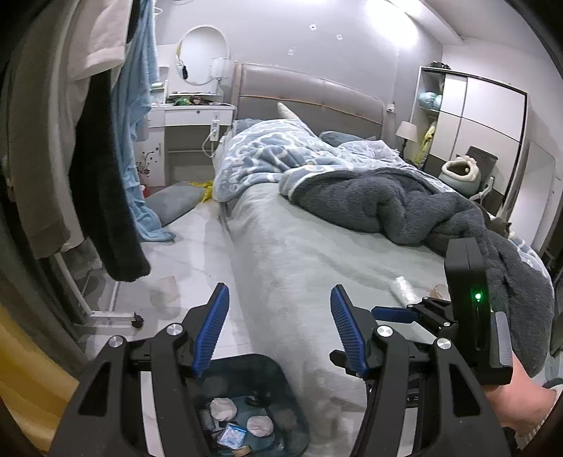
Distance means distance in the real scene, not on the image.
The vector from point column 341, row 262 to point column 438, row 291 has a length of 7.9 in.
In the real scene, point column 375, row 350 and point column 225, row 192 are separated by 32.3 in, point to point.
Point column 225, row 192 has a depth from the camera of 32.5 in.
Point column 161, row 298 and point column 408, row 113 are 116.1 in apart.
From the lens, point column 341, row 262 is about 15.1 in away.
